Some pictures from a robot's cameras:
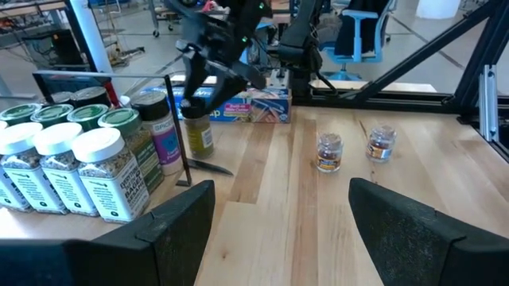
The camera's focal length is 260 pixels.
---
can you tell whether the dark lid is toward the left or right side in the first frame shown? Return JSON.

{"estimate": "left"}

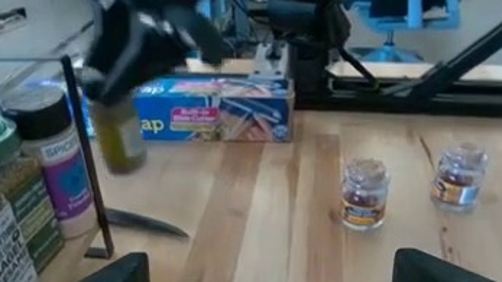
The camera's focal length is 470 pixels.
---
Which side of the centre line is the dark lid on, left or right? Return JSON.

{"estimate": "left"}

